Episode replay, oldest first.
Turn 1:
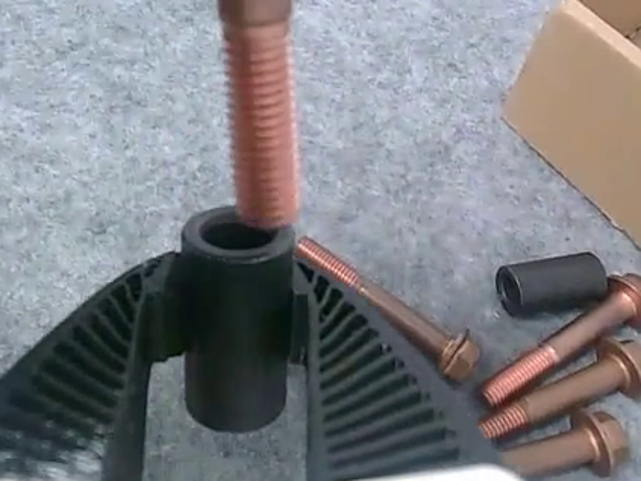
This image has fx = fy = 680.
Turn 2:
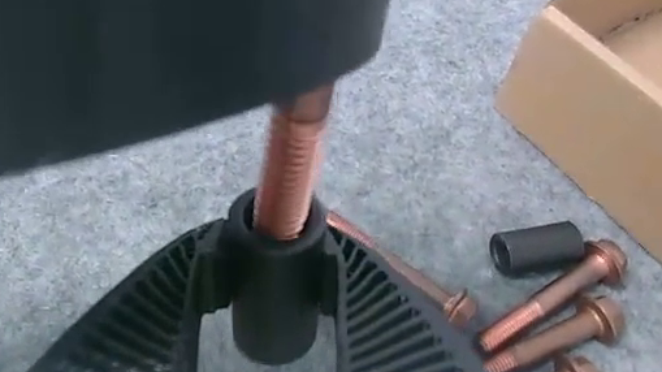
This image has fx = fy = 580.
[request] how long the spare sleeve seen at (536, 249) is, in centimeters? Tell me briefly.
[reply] I make the spare sleeve seen at (536, 249) about 3.9 cm.
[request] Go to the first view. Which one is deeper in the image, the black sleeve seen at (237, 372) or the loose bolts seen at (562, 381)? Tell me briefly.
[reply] The loose bolts, by depth.
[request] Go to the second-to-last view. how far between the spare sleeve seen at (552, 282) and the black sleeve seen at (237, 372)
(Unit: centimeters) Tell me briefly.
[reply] It comes to 15.6 cm.
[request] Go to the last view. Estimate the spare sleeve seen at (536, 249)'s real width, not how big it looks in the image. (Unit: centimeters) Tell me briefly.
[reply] About 1.9 cm.
